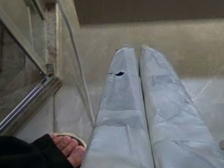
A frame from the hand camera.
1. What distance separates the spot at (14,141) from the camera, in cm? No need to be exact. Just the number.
57
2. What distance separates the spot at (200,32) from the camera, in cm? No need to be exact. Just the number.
72
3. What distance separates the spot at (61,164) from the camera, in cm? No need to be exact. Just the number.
59
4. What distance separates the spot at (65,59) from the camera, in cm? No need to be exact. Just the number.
69
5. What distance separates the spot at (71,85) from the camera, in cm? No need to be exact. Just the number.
68
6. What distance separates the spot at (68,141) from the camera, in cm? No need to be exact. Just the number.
62
